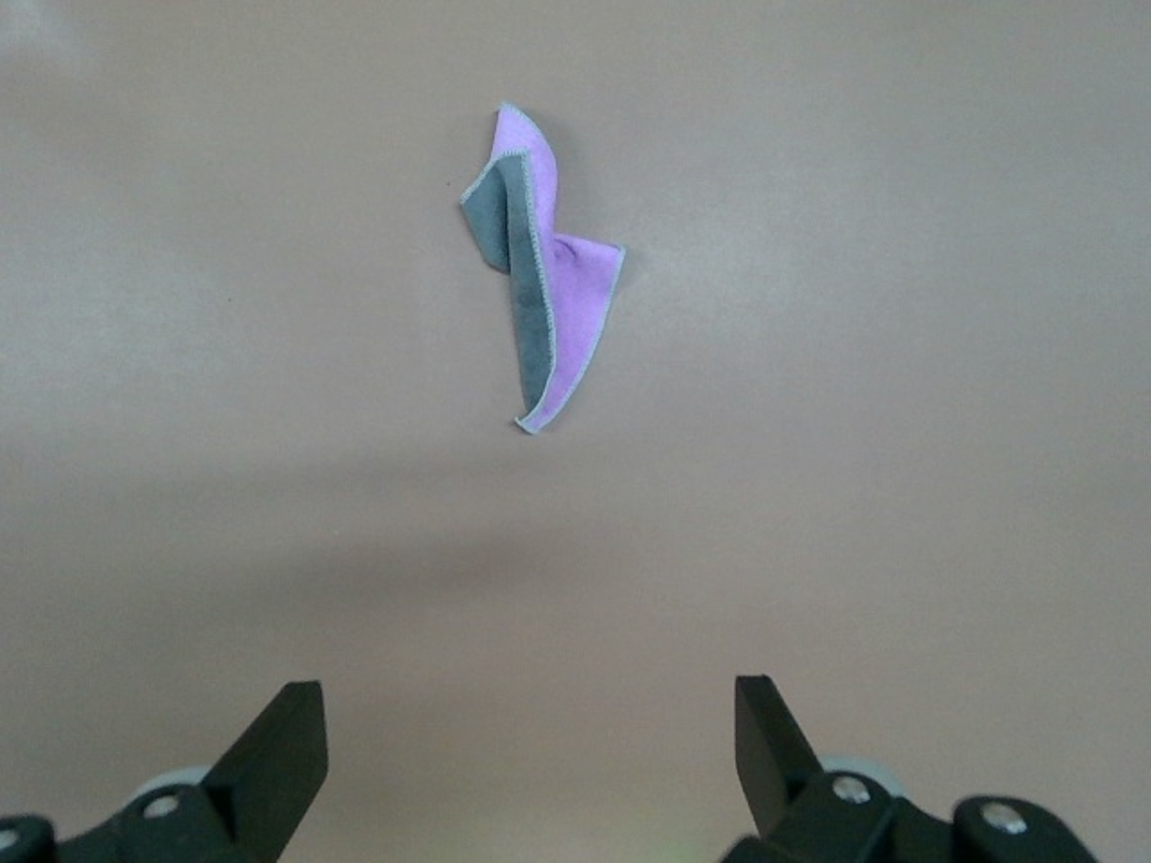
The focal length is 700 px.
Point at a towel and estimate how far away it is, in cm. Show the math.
Location: (540, 306)
Edge pixels: (511, 104), (581, 380)
Size in pixels = √((581 - 511)² + (380 - 104)²) = 285 px
Actual size ≈ 24.2 cm
Distance = focal length × actual size / size in pixels = 700 × 24.2 / 285 = 59.4 cm
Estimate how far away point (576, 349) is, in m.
0.622
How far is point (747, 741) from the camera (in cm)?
14.5
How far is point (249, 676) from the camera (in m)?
0.666
